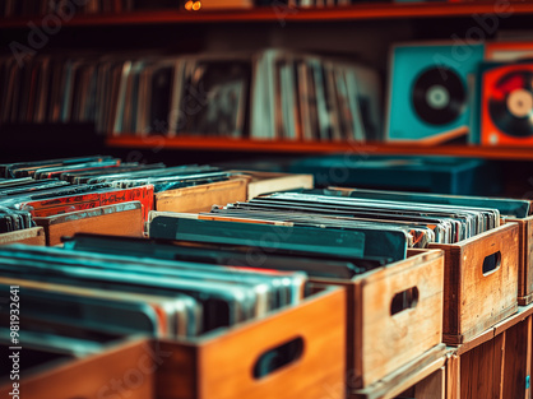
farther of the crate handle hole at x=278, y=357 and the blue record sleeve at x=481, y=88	the blue record sleeve
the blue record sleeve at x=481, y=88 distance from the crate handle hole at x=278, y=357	1.82 m
